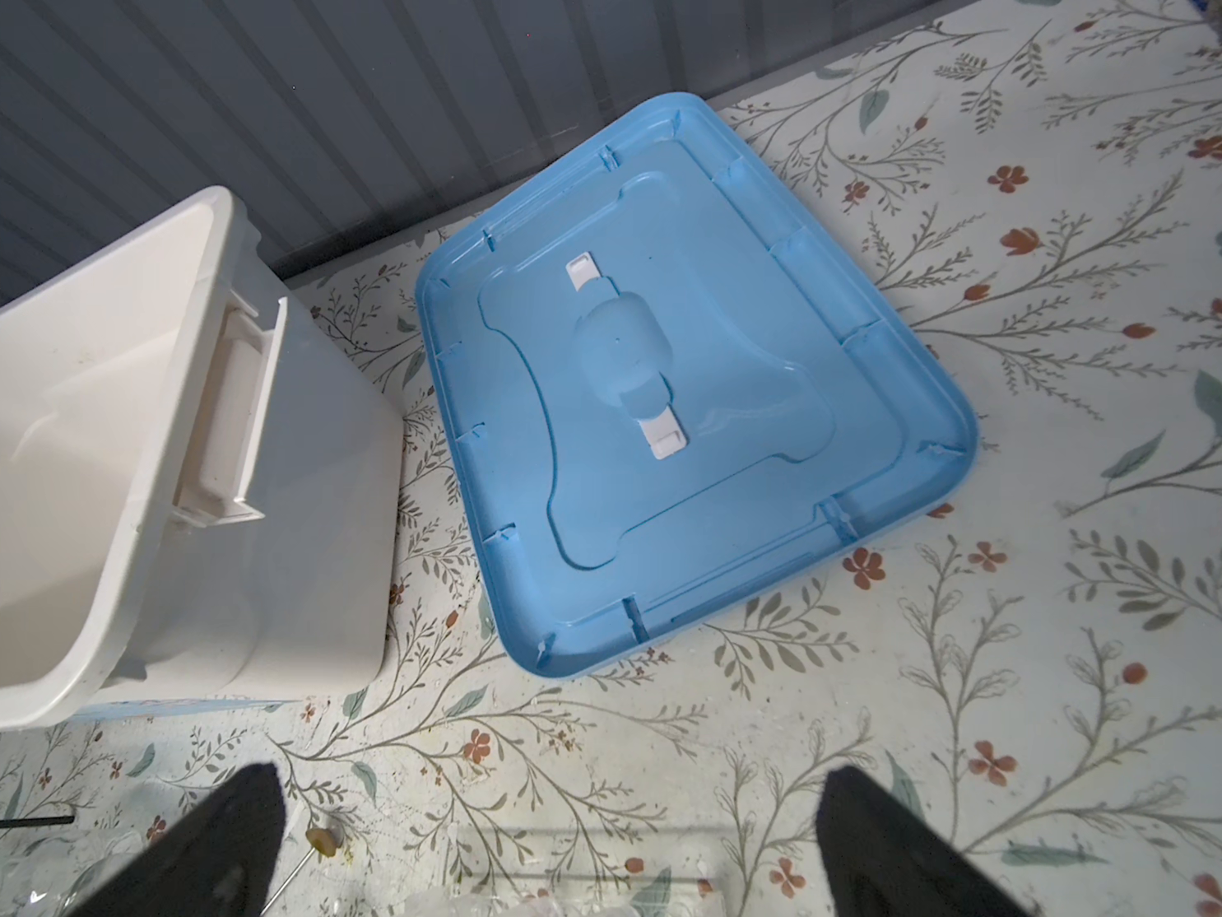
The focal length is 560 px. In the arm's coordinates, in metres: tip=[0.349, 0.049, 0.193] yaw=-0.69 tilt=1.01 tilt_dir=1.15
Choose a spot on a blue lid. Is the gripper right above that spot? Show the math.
Blue lid: pixel (703, 413)
Spot straight below the gripper: (708, 794)
Offset right in the picture ≈ 0.023 m
Offset up in the picture ≈ 0.173 m
Picture right, in the arm's axes = (cos(yaw), sin(yaw)) = (cos(-0.69), sin(-0.69)) = (0.771, -0.637)
Picture up, in the arm's axes = (-sin(yaw), cos(yaw)) = (0.637, 0.771)
Move = offset right × picture right + offset up × picture up = 0.023 × (0.771, -0.637) + 0.173 × (0.637, 0.771) = (0.128, 0.119) m
Goal = tip + move = (0.349, 0.049) + (0.128, 0.119) = (0.477, 0.168) m
Distance to move = √(0.128² + 0.119²) = 0.175 m
Lined up (within 0.02 m)? 0.175 ≥ 0.02, so no
